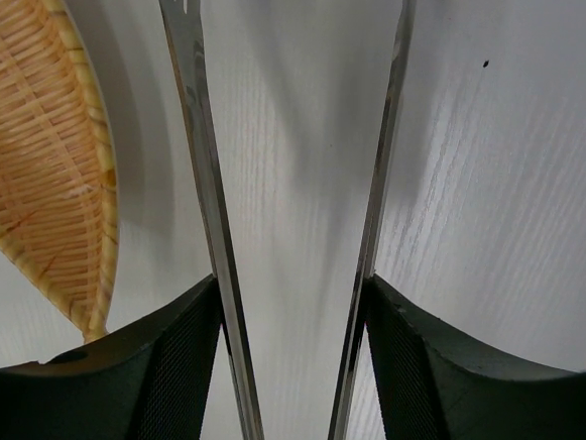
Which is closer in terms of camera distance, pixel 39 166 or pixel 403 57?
pixel 403 57

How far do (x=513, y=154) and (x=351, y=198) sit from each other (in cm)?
7.2

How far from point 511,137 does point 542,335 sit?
10.7 cm

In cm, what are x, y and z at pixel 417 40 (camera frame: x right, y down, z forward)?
(4.9, -7.1, 15.5)

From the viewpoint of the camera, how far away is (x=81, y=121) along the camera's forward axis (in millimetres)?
188

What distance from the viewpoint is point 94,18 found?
0.176 metres

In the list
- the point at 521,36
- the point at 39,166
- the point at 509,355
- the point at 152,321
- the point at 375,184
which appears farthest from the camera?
the point at 39,166

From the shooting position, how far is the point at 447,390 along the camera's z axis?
66 millimetres

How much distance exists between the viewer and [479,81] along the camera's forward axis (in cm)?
15.6

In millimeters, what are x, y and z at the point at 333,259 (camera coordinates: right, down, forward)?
(21, 21, 203)

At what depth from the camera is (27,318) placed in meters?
0.265

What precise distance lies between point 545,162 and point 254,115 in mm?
127

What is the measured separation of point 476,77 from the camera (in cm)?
15.6

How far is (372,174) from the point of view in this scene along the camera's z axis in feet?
0.593

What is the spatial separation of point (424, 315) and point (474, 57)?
109 mm

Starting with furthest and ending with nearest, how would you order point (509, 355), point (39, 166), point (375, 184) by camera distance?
point (39, 166), point (375, 184), point (509, 355)

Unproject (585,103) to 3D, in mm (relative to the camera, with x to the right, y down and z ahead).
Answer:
(115, -46, 152)

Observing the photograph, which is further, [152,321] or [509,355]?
[152,321]

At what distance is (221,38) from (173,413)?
5.70 inches

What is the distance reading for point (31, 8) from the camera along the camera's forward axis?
17.0 cm

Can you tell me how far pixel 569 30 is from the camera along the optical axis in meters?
0.144

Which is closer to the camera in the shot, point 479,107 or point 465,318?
point 479,107

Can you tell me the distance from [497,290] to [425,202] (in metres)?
0.060
